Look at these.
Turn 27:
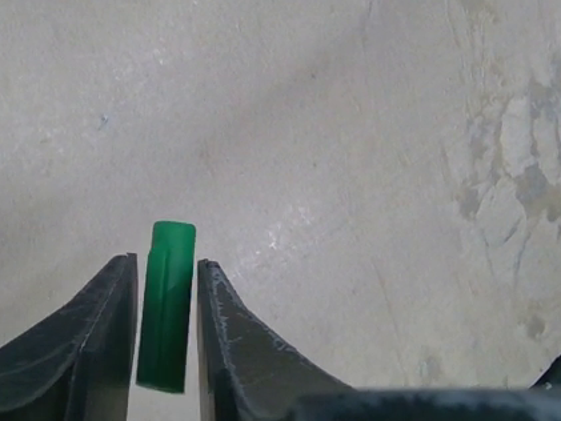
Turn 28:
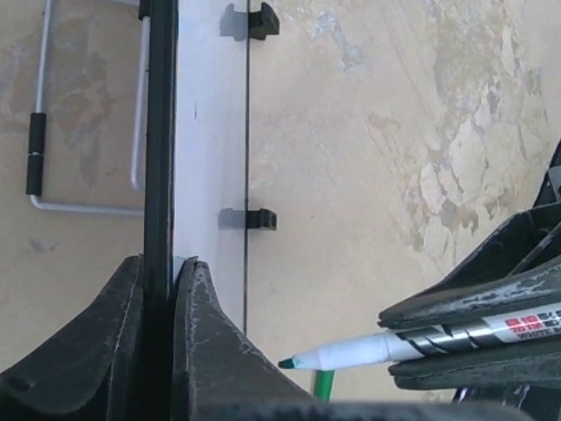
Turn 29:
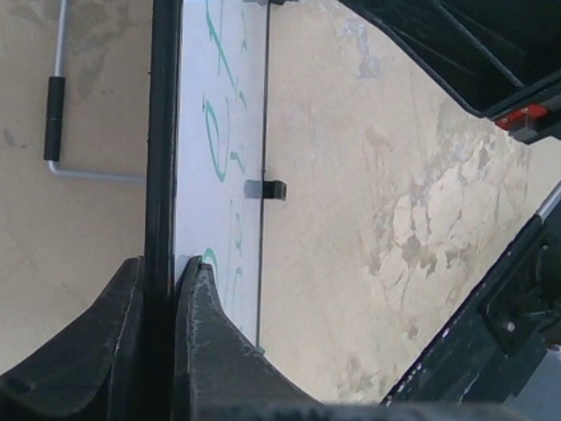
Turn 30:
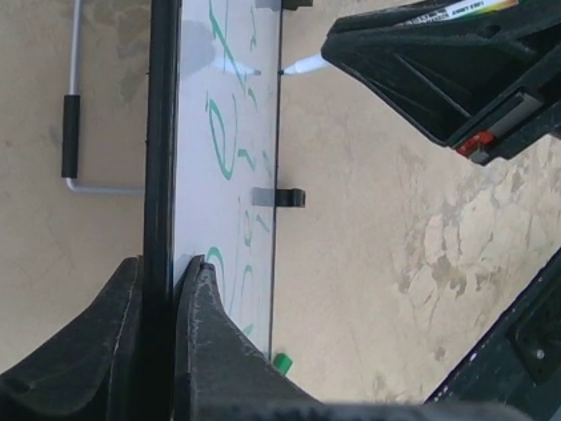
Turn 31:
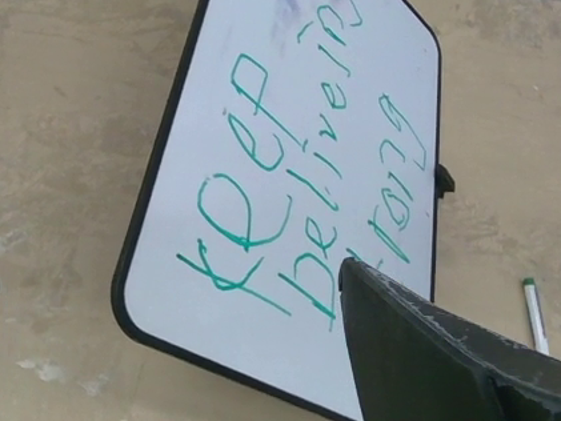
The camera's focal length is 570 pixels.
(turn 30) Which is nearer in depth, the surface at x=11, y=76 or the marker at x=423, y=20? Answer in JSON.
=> {"result": "marker at x=423, y=20"}
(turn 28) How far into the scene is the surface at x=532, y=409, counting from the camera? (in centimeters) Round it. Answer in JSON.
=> {"result_cm": 57}
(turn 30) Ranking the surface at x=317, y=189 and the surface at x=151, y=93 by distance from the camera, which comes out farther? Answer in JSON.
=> {"result": "surface at x=317, y=189"}
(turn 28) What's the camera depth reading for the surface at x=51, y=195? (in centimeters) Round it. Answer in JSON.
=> {"result_cm": 36}
